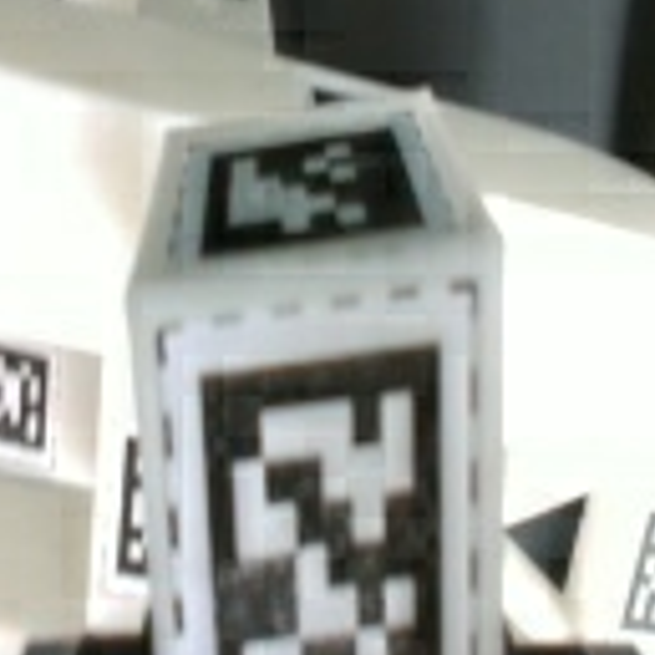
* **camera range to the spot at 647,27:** 10.0 in.
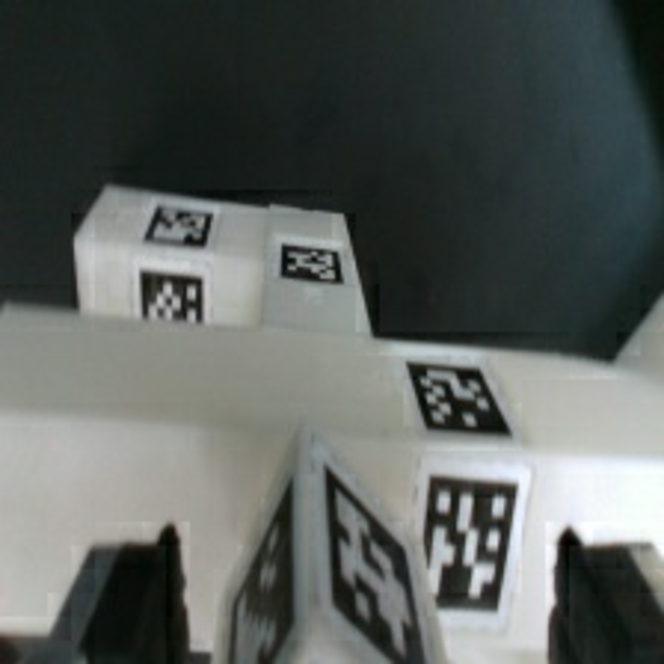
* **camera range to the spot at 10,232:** 7.1 in.
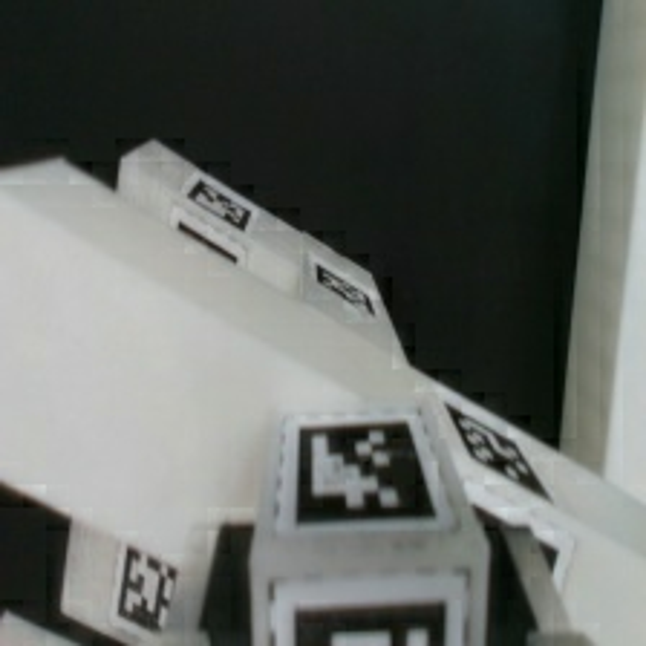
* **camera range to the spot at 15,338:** 3.6 in.
